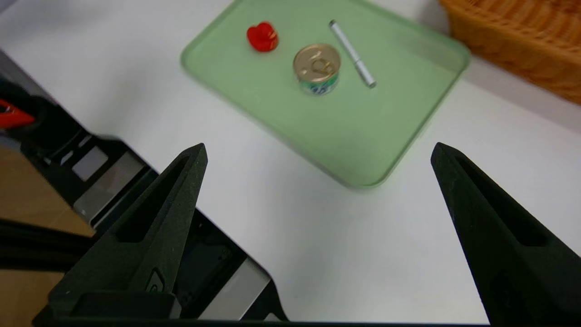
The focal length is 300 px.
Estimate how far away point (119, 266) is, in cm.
6.5
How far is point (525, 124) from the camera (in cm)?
37.5
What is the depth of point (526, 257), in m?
0.07
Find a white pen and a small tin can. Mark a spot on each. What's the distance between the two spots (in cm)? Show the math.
White pen: pixel (360, 66), depth ≈ 42.9 cm
Small tin can: pixel (317, 59), depth ≈ 40.9 cm
Difference across the image ≈ 6.3 cm
Depth difference = 42.9 - 40.9 = 2.0 cm
Total distance = √(difference across the image² + depth difference²) = √(6.3² + 2.0²) = 6.6 cm
